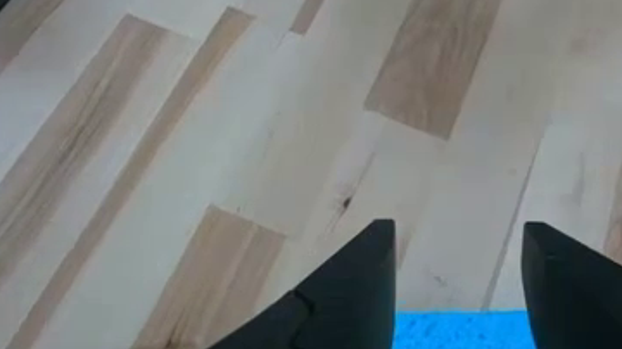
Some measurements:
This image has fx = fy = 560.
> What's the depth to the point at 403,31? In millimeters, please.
293 mm
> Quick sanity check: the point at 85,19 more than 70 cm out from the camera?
no
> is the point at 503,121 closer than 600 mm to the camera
yes
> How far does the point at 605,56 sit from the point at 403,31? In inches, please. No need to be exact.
4 in
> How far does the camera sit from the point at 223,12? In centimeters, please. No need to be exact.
30 cm
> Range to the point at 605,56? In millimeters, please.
286 mm
